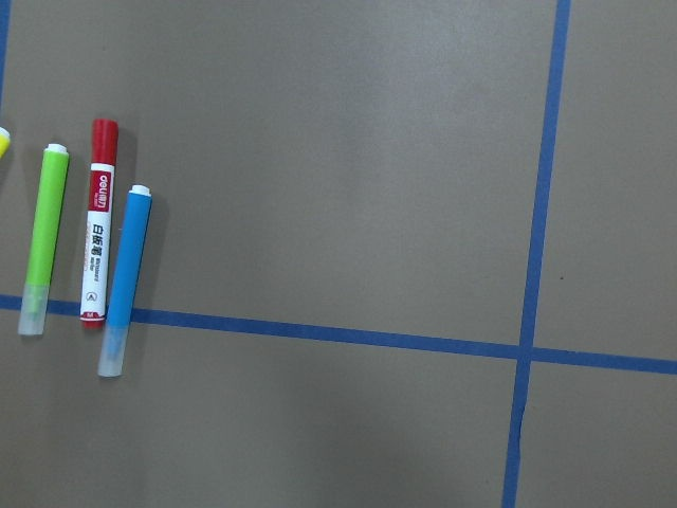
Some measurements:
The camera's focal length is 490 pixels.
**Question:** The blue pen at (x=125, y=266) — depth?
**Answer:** 34 centimetres

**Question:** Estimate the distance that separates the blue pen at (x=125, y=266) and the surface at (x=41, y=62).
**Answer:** 16 centimetres

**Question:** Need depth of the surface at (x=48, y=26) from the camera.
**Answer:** 35 centimetres

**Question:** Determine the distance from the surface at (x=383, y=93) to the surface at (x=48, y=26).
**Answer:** 24 centimetres

